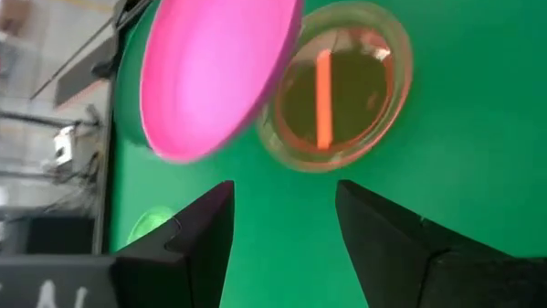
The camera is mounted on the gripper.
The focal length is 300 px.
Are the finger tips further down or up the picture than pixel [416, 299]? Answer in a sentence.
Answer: The finger tips are further up in the picture.
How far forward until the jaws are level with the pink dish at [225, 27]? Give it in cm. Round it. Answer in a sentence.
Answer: The remaining forward travel before the fingers are even with the pink dish at [225, 27] is 15 centimeters.
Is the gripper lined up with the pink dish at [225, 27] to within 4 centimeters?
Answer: no
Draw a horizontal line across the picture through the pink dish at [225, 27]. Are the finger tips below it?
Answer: Yes.
